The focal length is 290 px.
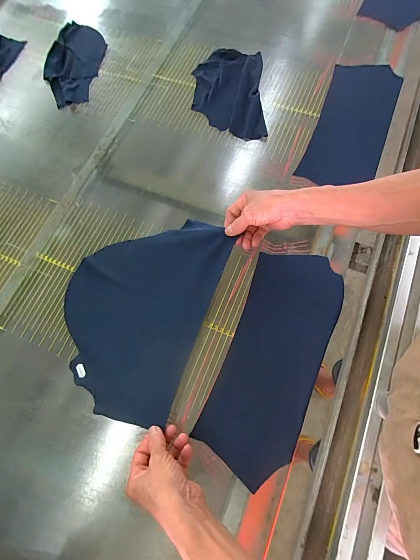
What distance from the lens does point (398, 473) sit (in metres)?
0.284

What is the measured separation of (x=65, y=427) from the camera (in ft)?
1.446

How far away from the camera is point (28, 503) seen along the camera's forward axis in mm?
414

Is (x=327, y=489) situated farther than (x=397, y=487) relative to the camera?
Yes

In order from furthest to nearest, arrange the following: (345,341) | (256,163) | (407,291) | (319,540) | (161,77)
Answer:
(345,341), (161,77), (256,163), (407,291), (319,540)

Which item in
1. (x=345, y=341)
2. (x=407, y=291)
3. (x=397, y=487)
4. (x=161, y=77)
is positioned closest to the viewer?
(x=397, y=487)

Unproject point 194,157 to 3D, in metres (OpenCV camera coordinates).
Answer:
(-0.034, -0.260, 0.609)

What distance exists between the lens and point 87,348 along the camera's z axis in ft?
1.568

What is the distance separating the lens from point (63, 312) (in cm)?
50.0

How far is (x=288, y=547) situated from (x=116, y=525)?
897mm

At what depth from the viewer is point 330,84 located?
2.034ft

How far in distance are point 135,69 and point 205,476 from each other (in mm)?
840

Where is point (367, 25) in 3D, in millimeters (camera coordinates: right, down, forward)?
(375, -607, 684)

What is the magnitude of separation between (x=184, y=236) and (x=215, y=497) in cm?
40.0

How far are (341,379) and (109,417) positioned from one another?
0.366 m

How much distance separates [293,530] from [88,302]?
3.544 ft

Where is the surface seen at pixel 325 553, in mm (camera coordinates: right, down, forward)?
(148, 351, 374)

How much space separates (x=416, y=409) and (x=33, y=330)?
1.788 feet

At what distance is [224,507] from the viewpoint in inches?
15.64

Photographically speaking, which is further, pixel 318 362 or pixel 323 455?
pixel 318 362

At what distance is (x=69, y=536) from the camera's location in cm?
39.8

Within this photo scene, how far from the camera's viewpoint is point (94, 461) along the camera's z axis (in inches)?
16.72

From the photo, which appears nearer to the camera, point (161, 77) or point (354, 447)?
point (354, 447)
